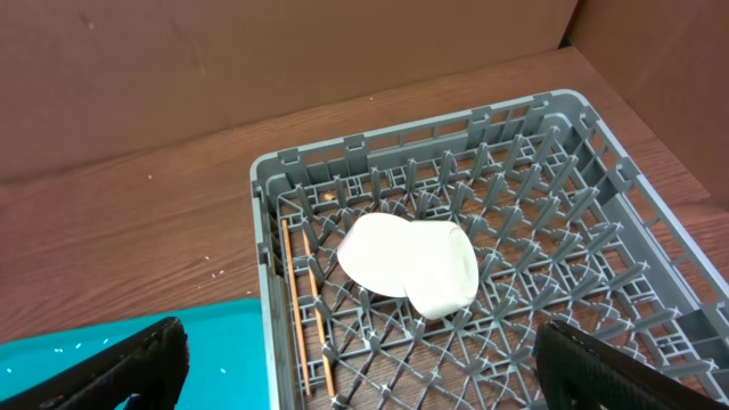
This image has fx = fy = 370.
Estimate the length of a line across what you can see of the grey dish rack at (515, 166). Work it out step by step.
Real size ≈ 49.3 cm
Opposite edges: (259, 257), (696, 244)
Apparent size = √((696 - 259)² + (257 - 244)²) = 437 px
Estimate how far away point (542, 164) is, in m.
0.568
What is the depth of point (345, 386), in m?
0.445
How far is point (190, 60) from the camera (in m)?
0.557
